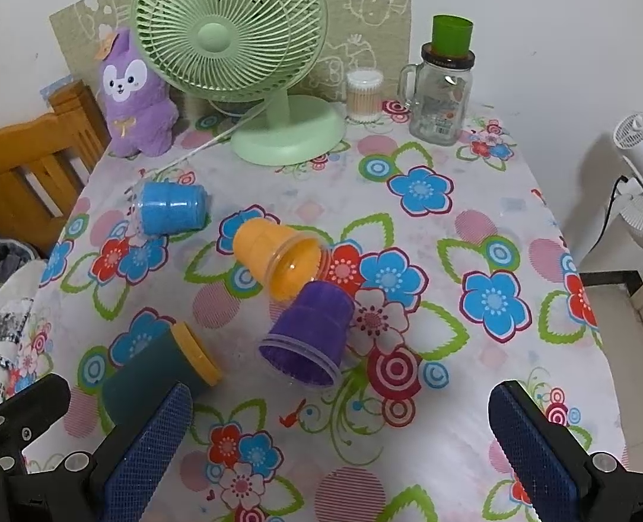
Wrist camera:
Comparing the spot at pixel (74, 403) and the spot at pixel (263, 123), the smaller distance from the camera belongs to the spot at pixel (74, 403).
Depth comparison of the spot at pixel (79, 344) and the spot at pixel (106, 201): the farther is the spot at pixel (106, 201).
The distance from the camera to the spot at pixel (446, 260) is 15.1 in.
Between the spot at pixel (368, 376) and the spot at pixel (575, 145), the more distant from the lens is the spot at pixel (575, 145).
